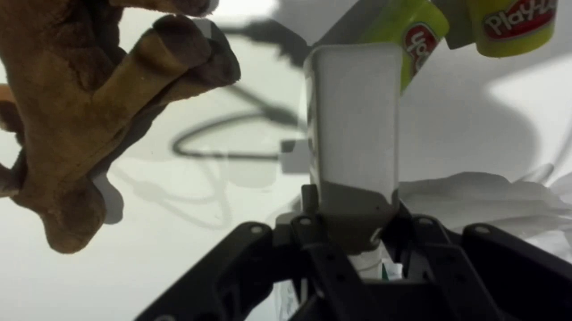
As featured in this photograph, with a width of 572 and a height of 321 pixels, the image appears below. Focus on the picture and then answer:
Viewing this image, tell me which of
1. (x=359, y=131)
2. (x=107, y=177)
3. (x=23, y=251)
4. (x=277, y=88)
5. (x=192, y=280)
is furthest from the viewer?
(x=23, y=251)

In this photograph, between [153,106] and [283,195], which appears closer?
[153,106]

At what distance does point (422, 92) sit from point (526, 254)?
0.15 m

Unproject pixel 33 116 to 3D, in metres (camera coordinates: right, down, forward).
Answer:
(-0.147, -0.026, 0.190)

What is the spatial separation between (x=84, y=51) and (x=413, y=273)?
203mm

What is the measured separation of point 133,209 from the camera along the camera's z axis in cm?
28.6

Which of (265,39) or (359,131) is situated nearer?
(359,131)

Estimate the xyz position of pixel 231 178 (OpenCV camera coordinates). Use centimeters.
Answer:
(-4.5, 1.4, 27.0)

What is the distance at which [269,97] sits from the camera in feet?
0.77

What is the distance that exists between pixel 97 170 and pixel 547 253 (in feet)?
0.94

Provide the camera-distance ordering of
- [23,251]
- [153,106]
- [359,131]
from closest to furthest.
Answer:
[359,131] < [153,106] < [23,251]

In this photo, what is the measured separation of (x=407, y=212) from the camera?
13.8 cm

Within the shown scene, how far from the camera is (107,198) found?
280 millimetres

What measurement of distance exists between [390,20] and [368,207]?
0.11 metres

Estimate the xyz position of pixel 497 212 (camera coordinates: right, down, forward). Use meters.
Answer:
(0.167, 0.041, 0.261)

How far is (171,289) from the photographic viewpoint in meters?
0.09

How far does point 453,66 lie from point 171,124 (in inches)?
8.02

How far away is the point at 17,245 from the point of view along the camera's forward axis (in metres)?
0.31

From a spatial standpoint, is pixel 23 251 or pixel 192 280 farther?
pixel 23 251

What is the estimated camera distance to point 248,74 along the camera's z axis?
0.23 meters

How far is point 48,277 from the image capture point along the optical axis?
329 millimetres

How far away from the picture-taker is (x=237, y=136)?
250 mm

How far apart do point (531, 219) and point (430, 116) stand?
113mm
